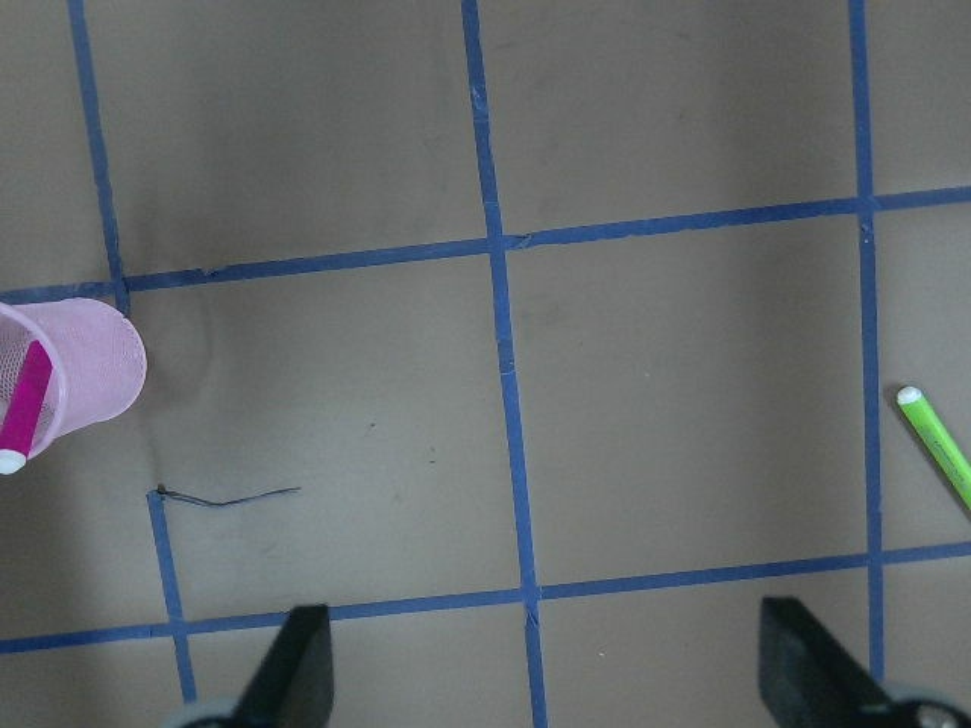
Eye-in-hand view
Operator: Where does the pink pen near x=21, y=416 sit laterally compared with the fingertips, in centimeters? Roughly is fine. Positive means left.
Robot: +25
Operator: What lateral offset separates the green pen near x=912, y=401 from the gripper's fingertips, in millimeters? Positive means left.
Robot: -261
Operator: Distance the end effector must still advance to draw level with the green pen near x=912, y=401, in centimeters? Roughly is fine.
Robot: 30
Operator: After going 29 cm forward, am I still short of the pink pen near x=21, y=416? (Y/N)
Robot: N
